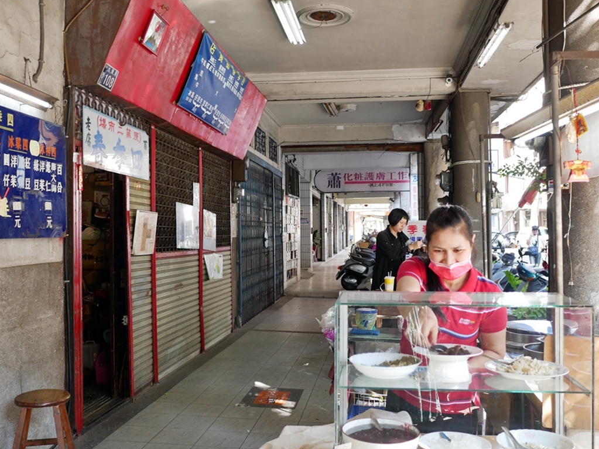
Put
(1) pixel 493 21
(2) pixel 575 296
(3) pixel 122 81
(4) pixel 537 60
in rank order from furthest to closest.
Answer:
(4) pixel 537 60, (1) pixel 493 21, (3) pixel 122 81, (2) pixel 575 296

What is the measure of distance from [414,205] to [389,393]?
43.1ft

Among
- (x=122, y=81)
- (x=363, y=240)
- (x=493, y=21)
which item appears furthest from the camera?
(x=363, y=240)

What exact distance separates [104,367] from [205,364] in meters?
1.21

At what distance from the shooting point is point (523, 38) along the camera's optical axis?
5.84 meters

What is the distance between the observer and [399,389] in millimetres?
1737

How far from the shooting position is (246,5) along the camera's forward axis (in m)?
5.18

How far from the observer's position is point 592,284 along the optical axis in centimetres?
281

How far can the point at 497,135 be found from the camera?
373cm

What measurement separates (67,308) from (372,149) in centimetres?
966

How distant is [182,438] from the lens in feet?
12.6

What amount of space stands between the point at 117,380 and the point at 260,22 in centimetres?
419

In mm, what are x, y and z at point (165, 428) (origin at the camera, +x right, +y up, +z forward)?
(-1121, -1706, 4043)

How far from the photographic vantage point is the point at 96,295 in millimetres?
5270

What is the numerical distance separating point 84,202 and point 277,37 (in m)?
3.08

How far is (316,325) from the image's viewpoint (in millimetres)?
8146

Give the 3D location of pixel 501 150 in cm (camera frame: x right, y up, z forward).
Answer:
(843, 308, 1964)

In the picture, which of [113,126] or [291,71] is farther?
[291,71]

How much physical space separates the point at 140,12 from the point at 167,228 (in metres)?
2.34

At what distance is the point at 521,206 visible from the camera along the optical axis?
264 inches

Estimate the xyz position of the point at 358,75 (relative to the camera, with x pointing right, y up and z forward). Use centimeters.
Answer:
(93, 235, 749)

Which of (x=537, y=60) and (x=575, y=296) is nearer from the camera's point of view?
(x=575, y=296)

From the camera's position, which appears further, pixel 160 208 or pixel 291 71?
pixel 291 71
